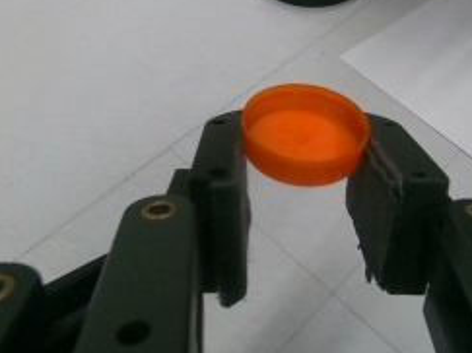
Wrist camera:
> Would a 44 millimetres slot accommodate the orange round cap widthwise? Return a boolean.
true
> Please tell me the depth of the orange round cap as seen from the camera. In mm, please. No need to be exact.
105 millimetres
